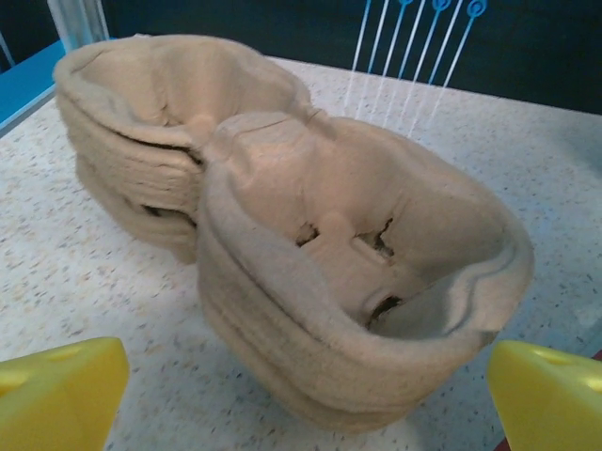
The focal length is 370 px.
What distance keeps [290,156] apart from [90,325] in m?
0.131

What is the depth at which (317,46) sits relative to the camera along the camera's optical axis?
16.59 inches

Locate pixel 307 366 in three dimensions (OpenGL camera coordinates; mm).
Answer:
(2, -39, -100)

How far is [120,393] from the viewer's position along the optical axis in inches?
3.64

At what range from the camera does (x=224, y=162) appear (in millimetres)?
128

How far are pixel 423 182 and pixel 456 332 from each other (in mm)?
73

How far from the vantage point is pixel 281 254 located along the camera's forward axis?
0.105m

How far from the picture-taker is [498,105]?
0.415m

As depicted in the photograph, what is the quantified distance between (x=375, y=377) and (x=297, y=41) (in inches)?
16.30

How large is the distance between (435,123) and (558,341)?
234 mm

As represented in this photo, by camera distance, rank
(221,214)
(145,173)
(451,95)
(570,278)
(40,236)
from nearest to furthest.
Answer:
(221,214) < (145,173) < (40,236) < (570,278) < (451,95)

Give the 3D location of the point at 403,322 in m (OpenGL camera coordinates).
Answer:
(0.035, -0.033, -0.124)

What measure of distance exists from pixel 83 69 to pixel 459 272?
0.183 metres

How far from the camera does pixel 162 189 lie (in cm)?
14.7

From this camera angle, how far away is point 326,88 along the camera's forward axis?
39.2 cm

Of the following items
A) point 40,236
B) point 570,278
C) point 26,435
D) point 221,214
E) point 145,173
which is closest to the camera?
point 26,435

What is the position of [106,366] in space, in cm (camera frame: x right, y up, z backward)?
(-4.6, -3.4, -8.6)

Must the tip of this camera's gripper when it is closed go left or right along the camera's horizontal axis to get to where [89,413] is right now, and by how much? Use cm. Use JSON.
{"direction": "left", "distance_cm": 4.8}

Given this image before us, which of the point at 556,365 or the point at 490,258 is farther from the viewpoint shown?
the point at 490,258

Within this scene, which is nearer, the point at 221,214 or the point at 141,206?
the point at 221,214

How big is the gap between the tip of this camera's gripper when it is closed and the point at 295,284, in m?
0.019

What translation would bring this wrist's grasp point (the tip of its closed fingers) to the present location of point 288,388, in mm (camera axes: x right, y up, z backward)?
(-5, -18, -24)

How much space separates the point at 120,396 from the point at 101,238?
0.488 feet

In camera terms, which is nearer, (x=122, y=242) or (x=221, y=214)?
(x=221, y=214)

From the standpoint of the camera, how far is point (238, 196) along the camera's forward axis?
133 mm

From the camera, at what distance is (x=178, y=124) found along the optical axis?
213 mm

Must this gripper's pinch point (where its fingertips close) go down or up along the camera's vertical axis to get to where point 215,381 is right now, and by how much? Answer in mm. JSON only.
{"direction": "down", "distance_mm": 38}
